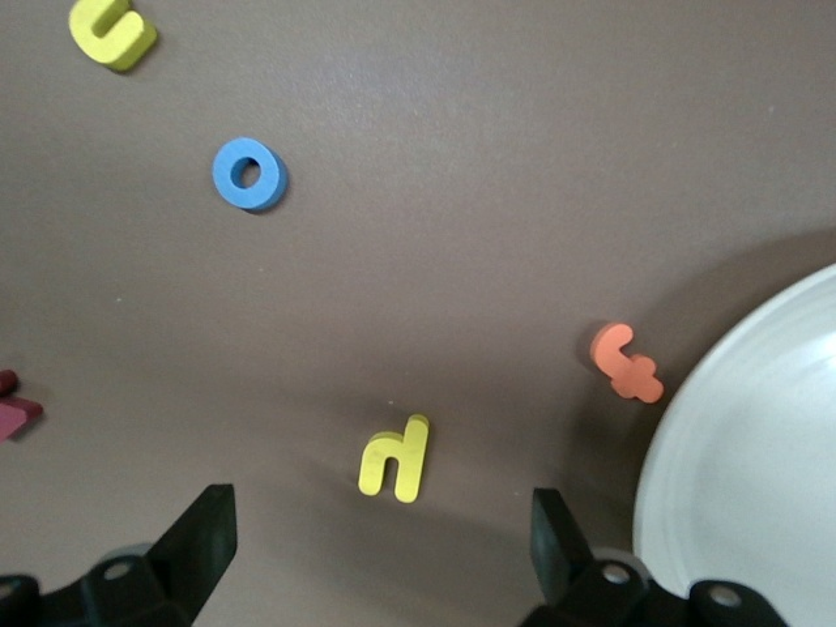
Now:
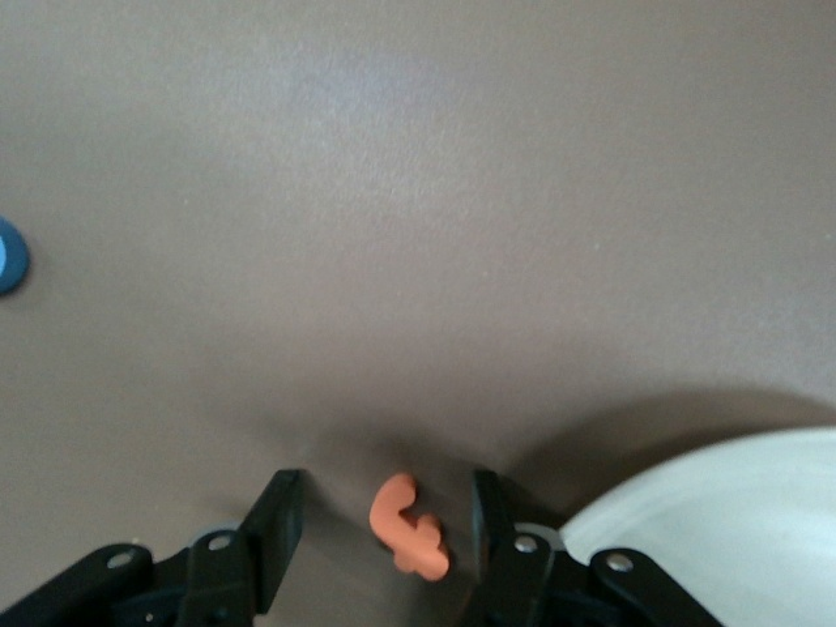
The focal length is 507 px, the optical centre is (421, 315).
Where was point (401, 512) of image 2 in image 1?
[620, 349]
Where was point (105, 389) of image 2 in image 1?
[358, 278]
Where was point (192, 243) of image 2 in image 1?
[424, 147]
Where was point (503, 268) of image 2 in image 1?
[689, 139]
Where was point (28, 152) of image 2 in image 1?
[282, 86]
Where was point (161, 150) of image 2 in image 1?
[393, 72]
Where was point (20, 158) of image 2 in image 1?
[276, 93]
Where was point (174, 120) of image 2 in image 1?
[402, 45]
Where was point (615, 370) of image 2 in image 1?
[791, 215]
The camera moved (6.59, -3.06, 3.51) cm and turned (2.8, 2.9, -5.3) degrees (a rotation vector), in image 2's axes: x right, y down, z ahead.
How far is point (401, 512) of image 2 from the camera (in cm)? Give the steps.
In image 1: (620, 349)
Lens distortion: small
With the camera's turn undone = (620, 349) rotated by (-2.8, -2.9, 5.3) degrees = (587, 390)
Shift in x = 587 - 401 = 186 px
Pixels from centre = 587 - 421 = 166 px
Depth = (focal length · move right - pixels from centre · move ahead) / shift = (507 · 6.59 - 166 · 3.51) / 186 = (3341.13 - 582.66) / 186 = 2758.47 / 186 = 14.8 cm
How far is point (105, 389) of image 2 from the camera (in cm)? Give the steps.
In image 1: (358, 278)
Lens distortion: small
With the camera's turn undone = (358, 278) rotated by (-2.8, -2.9, 5.3) degrees = (335, 296)
Shift in x = 335 - 105 = 230 px
Pixels from centre = 335 - 421 = -86 px
Depth = (focal length · move right - pixels from centre · move ahead) / shift = (507 · 6.59 - (-86) · 3.51) / 230 = (3341.13 - (-301.86)) / 230 = 3642.99 / 230 = 15.8 cm
